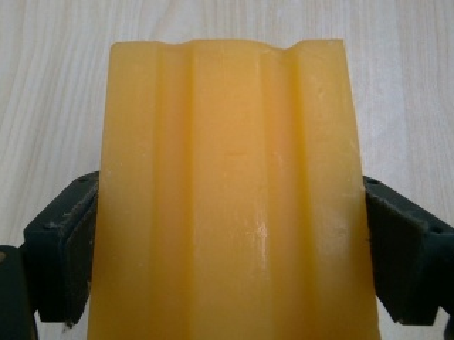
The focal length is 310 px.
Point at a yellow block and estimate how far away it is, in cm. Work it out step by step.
Location: (231, 259)
Edges: (100, 190), (362, 190)
Span in pixels = 362 - 100 = 262 px
True span ≈ 6.3 cm
Distance = focal length · true span / span in pixels = 310 · 6.3 / 262 = 7.5 cm
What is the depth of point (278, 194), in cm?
7.3
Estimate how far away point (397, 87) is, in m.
0.179
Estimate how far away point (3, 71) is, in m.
0.195
